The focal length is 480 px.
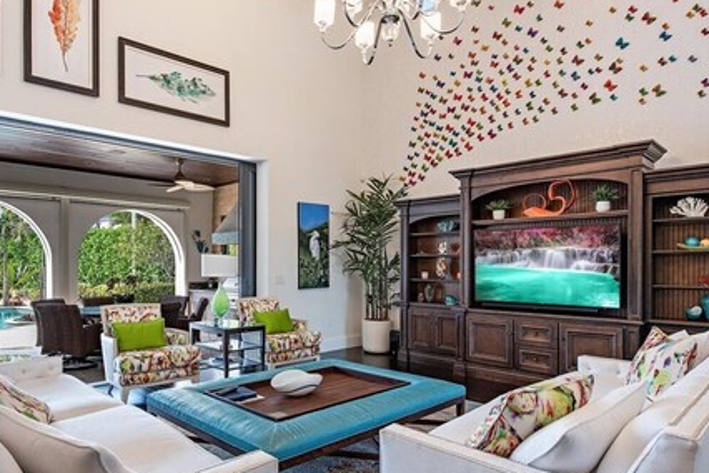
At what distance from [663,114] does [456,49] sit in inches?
99.2

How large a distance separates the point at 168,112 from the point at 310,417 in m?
3.93

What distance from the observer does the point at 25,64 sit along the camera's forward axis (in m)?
4.02

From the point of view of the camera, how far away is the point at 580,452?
1.59m

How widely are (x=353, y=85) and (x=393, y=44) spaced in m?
0.80

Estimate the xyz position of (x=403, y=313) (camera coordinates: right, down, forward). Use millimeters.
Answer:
(592, 1017, 6330)

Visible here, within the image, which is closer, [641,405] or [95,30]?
[641,405]

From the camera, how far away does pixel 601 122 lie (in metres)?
5.66

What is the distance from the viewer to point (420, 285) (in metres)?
6.67

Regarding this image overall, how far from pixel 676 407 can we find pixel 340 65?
660cm

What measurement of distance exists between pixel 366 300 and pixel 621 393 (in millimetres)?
5326

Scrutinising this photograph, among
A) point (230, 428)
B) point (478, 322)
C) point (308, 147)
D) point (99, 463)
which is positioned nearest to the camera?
point (99, 463)

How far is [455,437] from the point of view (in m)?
2.33

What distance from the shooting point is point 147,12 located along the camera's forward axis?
5.02 metres

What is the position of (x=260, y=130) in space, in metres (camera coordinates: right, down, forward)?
(-1.24, -1.35, 6.15)

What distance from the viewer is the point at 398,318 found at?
7162 millimetres

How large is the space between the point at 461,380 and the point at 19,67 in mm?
5329

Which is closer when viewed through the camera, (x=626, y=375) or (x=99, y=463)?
(x=99, y=463)

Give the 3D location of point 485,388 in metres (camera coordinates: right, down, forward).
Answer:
(1.27, 1.54, 4.99)

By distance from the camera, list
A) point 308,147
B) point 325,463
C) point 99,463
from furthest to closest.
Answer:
point 308,147 > point 325,463 > point 99,463

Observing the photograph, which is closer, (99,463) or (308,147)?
(99,463)

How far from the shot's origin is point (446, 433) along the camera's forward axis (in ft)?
7.83

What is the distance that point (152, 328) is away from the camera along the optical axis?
169 inches
